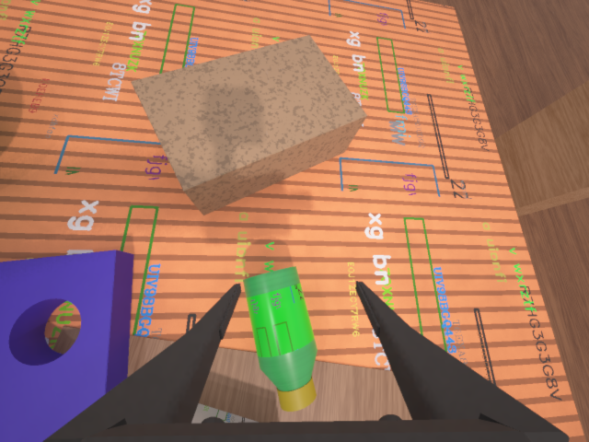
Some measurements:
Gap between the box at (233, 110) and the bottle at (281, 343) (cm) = 8 cm
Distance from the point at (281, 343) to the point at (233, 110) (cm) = 20 cm
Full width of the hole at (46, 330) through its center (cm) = 5 cm
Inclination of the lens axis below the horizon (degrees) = 72 deg
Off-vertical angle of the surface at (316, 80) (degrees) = 90 deg
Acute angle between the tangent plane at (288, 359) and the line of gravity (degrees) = 86 deg
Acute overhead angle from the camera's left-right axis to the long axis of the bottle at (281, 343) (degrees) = 75 deg
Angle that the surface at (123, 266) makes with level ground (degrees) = 90 deg
